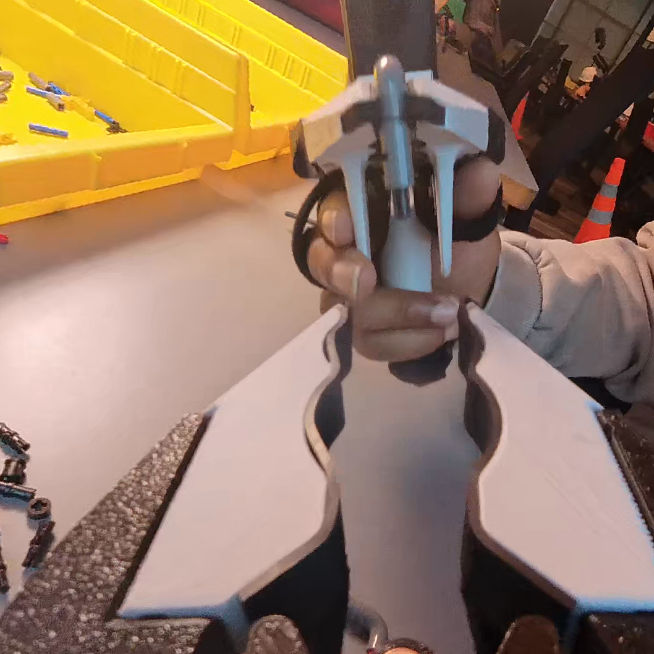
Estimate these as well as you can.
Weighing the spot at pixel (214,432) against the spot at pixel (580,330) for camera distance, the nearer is the spot at pixel (214,432).
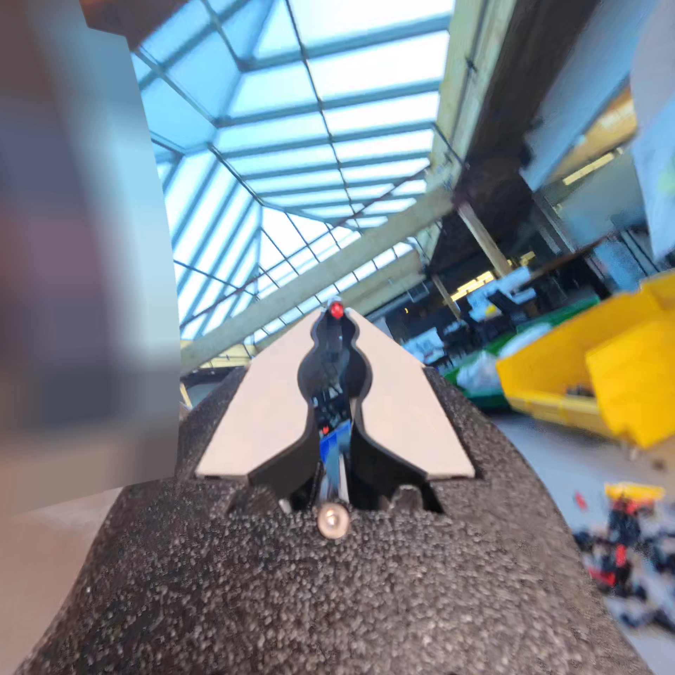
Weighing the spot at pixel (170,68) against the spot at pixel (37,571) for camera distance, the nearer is the spot at pixel (37,571).
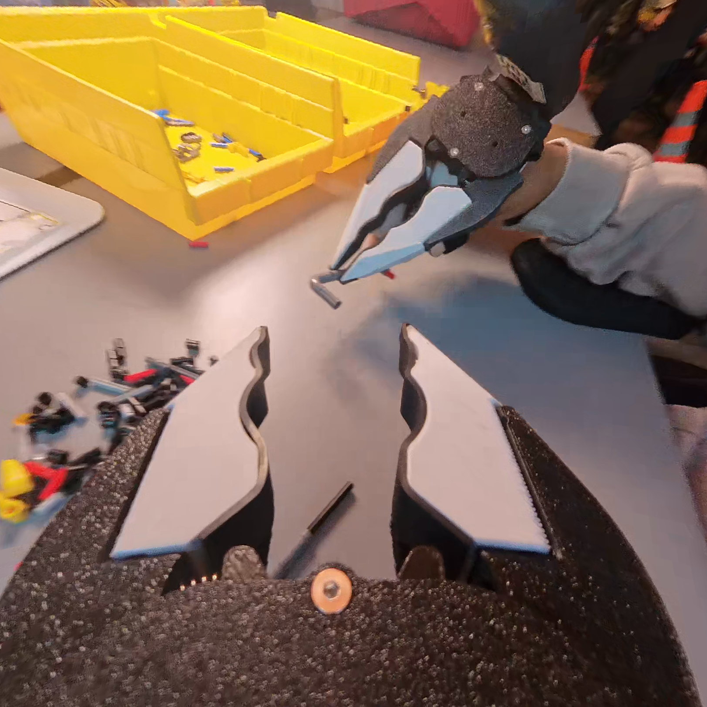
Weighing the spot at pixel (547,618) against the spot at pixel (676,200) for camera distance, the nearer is the spot at pixel (547,618).
